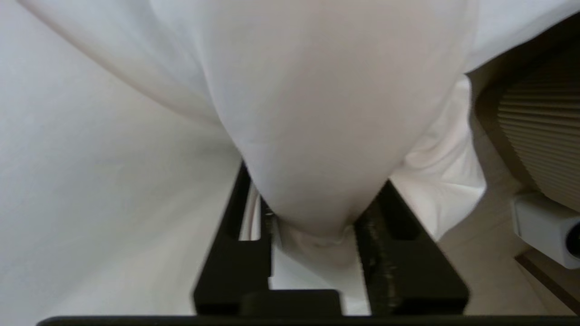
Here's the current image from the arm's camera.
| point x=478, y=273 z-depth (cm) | 72.0 |
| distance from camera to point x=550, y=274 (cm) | 58.7 |
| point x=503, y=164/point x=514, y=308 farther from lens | point x=514, y=308 |
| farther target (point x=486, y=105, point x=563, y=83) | point x=486, y=105 |
